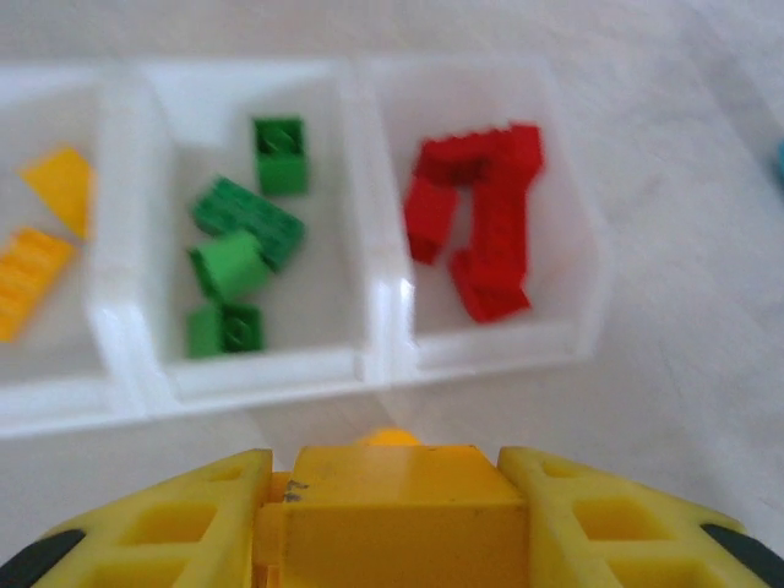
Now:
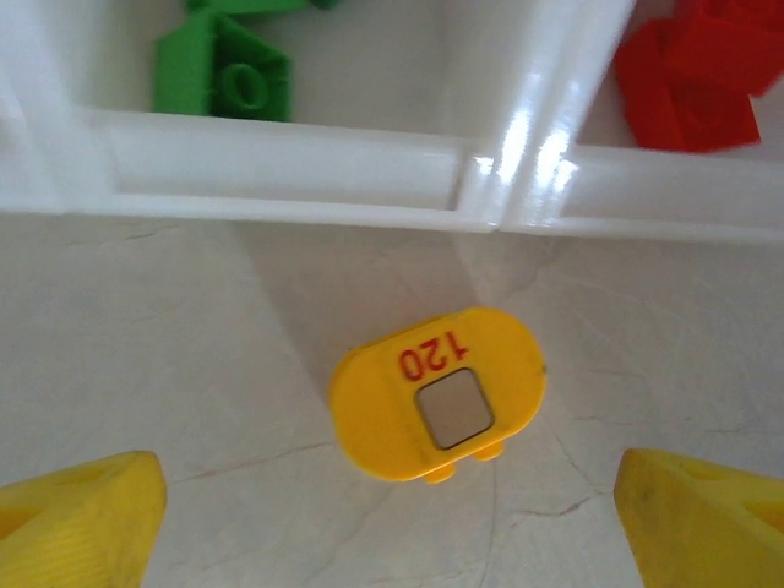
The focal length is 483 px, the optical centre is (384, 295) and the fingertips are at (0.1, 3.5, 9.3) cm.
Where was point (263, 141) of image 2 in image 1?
[253, 367]
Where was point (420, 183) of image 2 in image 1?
[337, 370]
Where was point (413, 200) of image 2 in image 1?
[337, 379]
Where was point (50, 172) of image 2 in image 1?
[145, 399]
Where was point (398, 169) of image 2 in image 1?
[324, 366]
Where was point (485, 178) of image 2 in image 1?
[372, 361]
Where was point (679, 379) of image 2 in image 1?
[521, 441]
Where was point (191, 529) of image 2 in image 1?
out of view
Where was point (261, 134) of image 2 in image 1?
[250, 360]
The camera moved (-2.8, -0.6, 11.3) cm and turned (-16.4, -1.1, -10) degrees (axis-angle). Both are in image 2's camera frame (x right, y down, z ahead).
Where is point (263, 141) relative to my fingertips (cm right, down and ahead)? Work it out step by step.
Same point in image 1: (253, 367)
Lens distortion: small
Without the rotation = (253, 367) rotated by (16.4, 1.1, 10) degrees = (264, 205)
Disparity in y = 205 - 141 = 64 px
Pixels from centre = 205 - 295 = -90 px
Depth = (focal length * move down - pixels from centre * move ahead) / disparity = (483 * (-0.6) - (-90) * 11.3) / 64 = (-289.8 - (-1017)) / 64 = 727.2 / 64 = 11.4 cm
Right of the camera = (x - centre x) * depth / focal length = (263 - 384) * 11.4 / 483 = -2.9 cm
Down from the camera = (y - centre y) * depth / focal length = (141 - 295) * 11.4 / 483 = -3.6 cm
From the fingertips = (right, down, depth) - fingertips = (-2.9, -3.6, 11.4) - (0.1, 3.5, 9.3) = (-3.0, -7.1, 2.1) cm
Between the fingers? no
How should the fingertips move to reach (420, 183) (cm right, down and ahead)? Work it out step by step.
Same point in image 1: (337, 370)
Lens distortion: small
Without the rotation = (337, 370) rotated by (16.4, 1.1, 10) degrees = (346, 223)
Disparity in x = 346 - 420 = -74 px
Pixels from centre = 346 - 384 = -38 px
Depth = (focal length * move right - pixels from centre * move ahead) / disparity = (483 * (-2.8) - (-38) * 11.3) / (-74) = (-1352.4 - (-429.4)) / (-74) = -923 / (-74) = 12.5 cm
Right of the camera = (x - centre x) * depth / focal length = (420 - 384) * 12.5 / 483 = 0.9 cm
Down from the camera = (y - centre y) * depth / focal length = (183 - 295) * 12.5 / 483 = -2.9 cm
From the fingertips = (right, down, depth) - fingertips = (0.9, -2.9, 12.5) - (0.1, 3.5, 9.3) = (0.8, -6.4, 3.2) cm
Between the fingers? no
